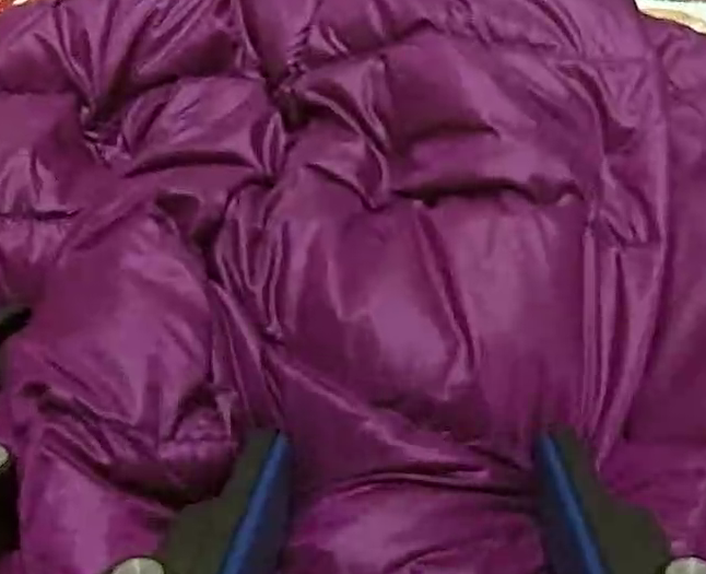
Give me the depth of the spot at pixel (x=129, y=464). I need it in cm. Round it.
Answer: It's roughly 11 centimetres from the lens.
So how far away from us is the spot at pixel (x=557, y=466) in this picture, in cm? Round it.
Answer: Looks like 10 centimetres.
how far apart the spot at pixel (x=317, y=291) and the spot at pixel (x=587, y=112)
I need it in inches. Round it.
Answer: About 3 inches apart.
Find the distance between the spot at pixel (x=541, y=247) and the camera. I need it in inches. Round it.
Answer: Maybe 5 inches.
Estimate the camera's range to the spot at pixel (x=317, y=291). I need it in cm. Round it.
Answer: Estimated at 13 centimetres.
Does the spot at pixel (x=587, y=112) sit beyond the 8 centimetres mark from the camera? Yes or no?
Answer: yes
